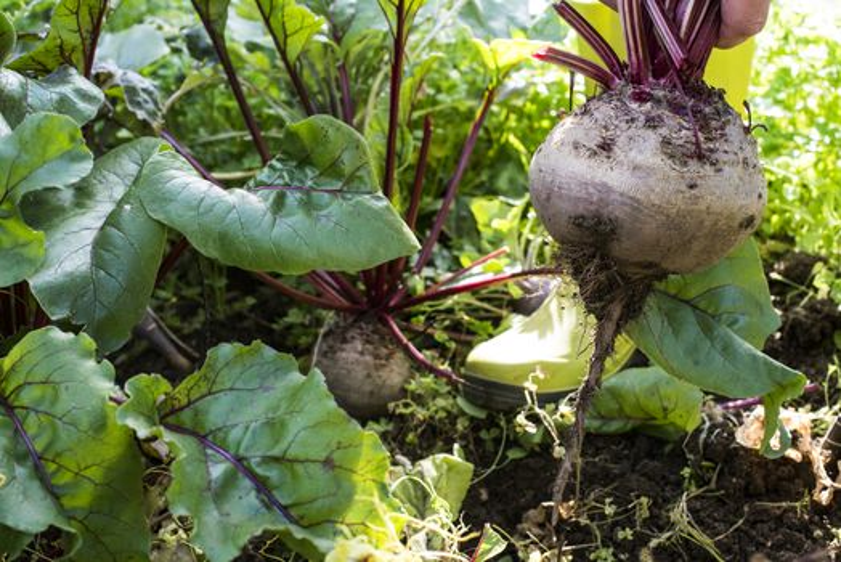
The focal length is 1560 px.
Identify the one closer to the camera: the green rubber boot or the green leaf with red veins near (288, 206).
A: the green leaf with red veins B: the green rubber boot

A

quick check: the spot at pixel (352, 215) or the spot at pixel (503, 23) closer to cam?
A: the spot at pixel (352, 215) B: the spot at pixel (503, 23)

A

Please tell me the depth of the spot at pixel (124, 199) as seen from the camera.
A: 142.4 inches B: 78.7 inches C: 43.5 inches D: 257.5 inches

C

